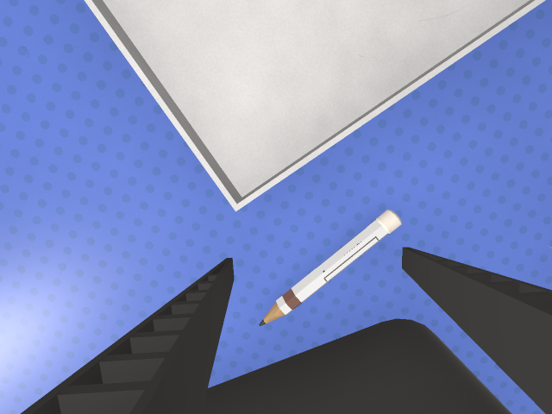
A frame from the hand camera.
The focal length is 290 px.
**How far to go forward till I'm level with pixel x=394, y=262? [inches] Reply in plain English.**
0.2 in or so.

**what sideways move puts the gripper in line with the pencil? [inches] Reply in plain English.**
Best guess: 0.3 in right.

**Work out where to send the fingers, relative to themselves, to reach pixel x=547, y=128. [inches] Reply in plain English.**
It needs 4.5 in right, 2.6 in up and 0.2 in forward.

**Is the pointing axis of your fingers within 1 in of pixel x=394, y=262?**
no

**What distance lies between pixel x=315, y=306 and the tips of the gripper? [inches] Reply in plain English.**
About 1.0 in straight-line.

